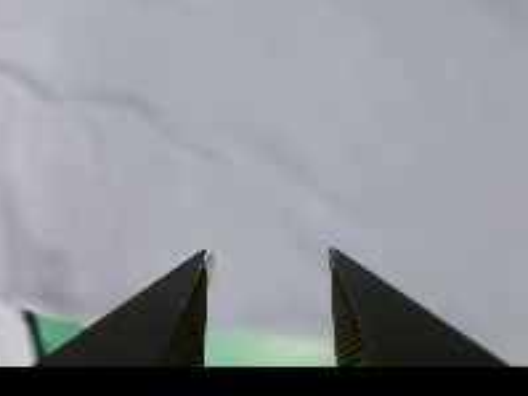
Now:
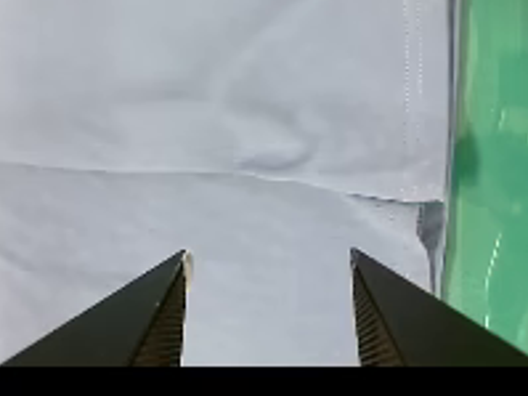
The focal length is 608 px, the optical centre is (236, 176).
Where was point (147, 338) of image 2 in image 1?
on the gripper
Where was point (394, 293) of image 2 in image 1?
on the gripper
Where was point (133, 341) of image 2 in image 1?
on the gripper
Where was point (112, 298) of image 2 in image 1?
on the gripper
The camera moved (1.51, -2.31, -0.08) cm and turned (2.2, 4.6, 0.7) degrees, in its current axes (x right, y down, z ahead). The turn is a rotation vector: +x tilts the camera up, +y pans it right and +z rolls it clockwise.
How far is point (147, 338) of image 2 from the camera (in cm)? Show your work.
Match in image 1: it moves with the camera, so can't triangulate
Estimated depth ≈ 12.7 cm
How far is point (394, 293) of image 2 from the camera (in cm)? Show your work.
Match in image 1: it moves with the camera, so can't triangulate
Estimated depth ≈ 13.3 cm
